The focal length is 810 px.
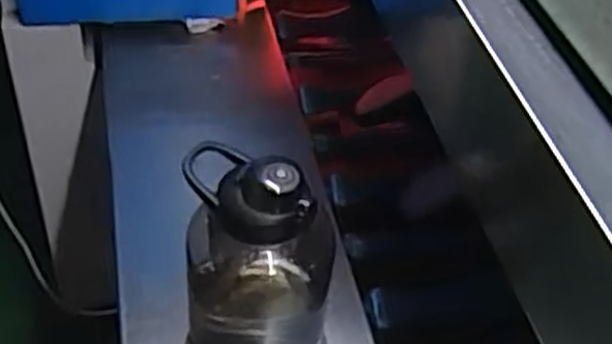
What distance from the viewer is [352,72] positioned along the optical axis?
1244 mm

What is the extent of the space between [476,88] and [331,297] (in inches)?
14.11

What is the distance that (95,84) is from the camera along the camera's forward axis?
126.1 centimetres

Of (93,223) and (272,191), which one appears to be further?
(93,223)

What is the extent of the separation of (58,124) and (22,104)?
6.1 centimetres

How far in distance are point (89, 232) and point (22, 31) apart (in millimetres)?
417

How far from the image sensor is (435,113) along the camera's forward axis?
3.586 feet

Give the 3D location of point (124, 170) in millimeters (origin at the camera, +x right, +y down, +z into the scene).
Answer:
(-219, -2, 1010)

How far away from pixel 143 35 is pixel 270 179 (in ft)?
2.051

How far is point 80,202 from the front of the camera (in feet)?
4.683

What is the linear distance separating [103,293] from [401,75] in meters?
0.735

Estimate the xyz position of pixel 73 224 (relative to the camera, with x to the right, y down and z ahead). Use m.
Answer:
(-0.404, 0.091, 1.460)

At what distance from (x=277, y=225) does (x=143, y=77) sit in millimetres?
473

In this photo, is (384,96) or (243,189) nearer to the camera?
(243,189)

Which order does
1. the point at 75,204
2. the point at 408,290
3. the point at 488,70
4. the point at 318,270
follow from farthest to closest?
the point at 75,204
the point at 488,70
the point at 408,290
the point at 318,270

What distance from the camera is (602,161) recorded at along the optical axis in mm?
379

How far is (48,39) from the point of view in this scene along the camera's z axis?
3.917 ft

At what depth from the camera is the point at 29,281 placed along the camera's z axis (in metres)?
1.565

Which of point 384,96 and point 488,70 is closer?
point 488,70

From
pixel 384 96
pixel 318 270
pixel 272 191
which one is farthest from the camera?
pixel 384 96

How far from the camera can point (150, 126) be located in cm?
106.0

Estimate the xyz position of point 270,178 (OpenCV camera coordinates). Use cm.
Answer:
(-2.7, 0.5, 65.3)

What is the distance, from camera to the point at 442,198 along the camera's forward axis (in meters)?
0.987
